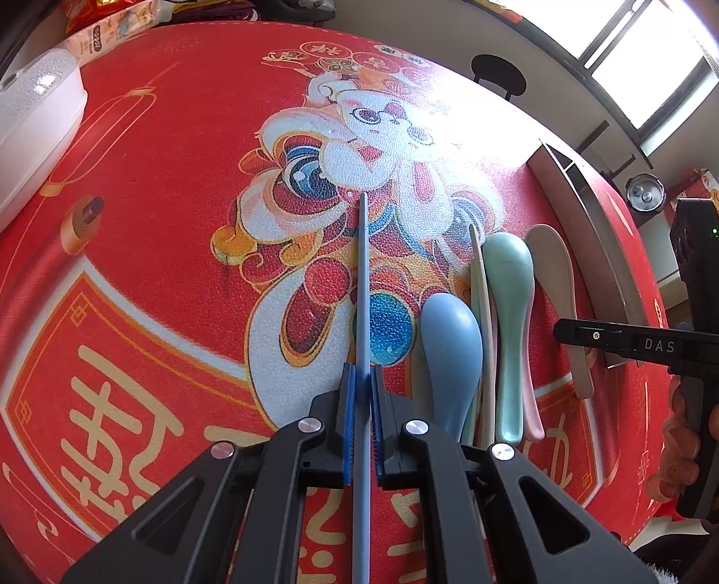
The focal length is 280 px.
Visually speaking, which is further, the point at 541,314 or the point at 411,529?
the point at 541,314

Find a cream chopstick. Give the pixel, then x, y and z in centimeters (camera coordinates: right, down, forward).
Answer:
(482, 293), at (7.4, 0.1, 16.0)

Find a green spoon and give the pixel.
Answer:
(507, 279)

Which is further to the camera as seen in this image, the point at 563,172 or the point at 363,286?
the point at 563,172

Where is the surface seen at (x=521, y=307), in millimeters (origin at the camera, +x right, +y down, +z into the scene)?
(104, 9, 160)

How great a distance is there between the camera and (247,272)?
135 mm

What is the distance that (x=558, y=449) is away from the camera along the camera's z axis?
14.6 cm

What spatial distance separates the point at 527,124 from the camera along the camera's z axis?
15.32 inches

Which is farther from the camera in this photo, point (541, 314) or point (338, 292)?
point (541, 314)

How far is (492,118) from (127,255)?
1.494ft

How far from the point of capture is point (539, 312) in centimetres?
18.8

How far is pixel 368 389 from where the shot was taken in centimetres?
12.1

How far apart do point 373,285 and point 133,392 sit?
0.14 m

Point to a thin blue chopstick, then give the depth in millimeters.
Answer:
[363, 279], 148 millimeters

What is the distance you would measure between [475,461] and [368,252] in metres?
0.12

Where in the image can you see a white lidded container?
(30, 132)

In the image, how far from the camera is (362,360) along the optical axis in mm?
129

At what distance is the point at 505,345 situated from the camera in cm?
15.6

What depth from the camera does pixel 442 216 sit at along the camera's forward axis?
19.3 cm

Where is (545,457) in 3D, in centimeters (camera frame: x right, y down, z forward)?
(13.1, 11.5, 14.0)

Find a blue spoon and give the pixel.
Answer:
[452,343]

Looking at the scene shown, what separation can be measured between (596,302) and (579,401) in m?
0.11
